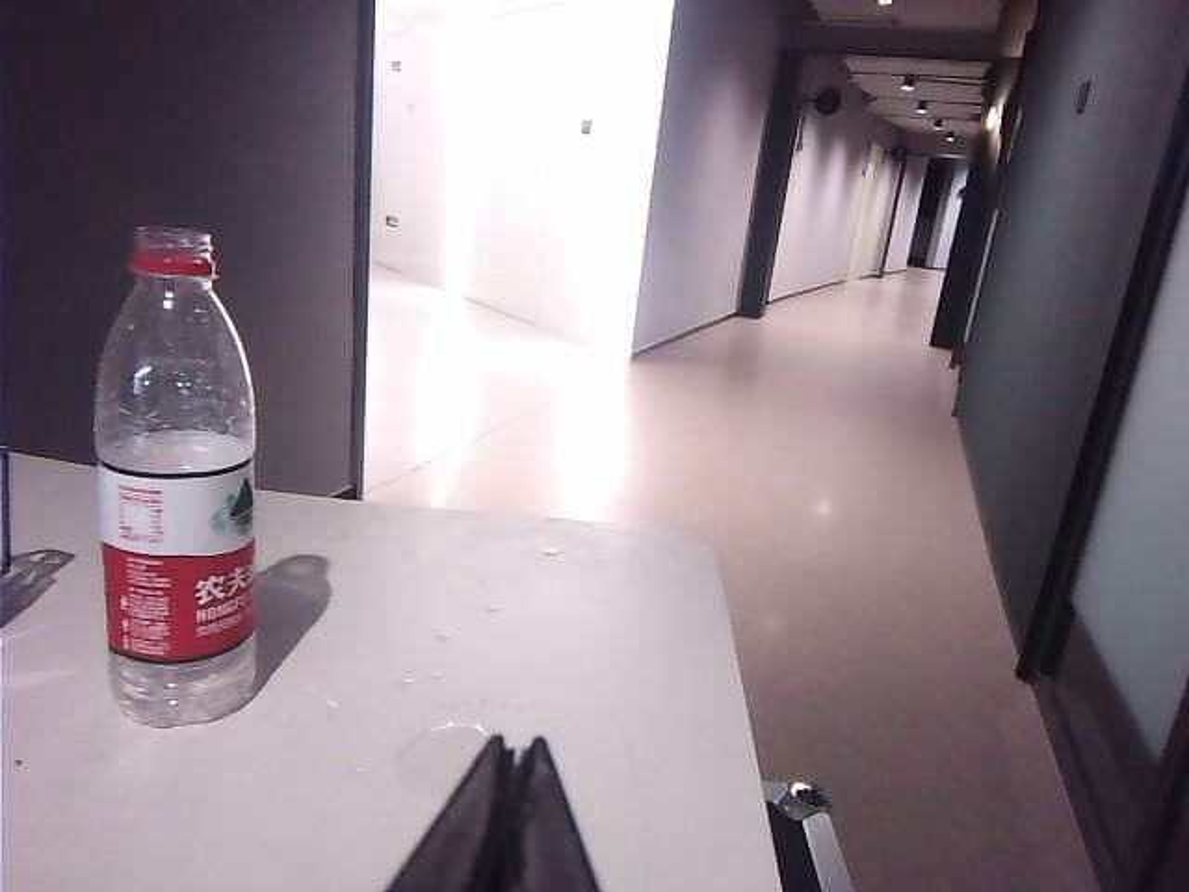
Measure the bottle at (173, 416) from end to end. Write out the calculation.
Real span ≈ 23.1 cm
Edge pixels: (172, 229), (175, 725)
Span in pixels = √((175 - 172)² + (725 - 229)²) = 496 px
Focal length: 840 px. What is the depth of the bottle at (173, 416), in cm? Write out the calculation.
Distance = focal length · real span / span in pixels = 840 · 23.1 / 496 = 39.1 cm
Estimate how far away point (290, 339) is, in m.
2.436
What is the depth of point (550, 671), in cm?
48.9
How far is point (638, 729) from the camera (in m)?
0.446
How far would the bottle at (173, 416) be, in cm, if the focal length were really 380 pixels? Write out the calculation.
Distance = focal length · real span / span in pixels = 380 · 23.1 / 496 = 17.7 cm
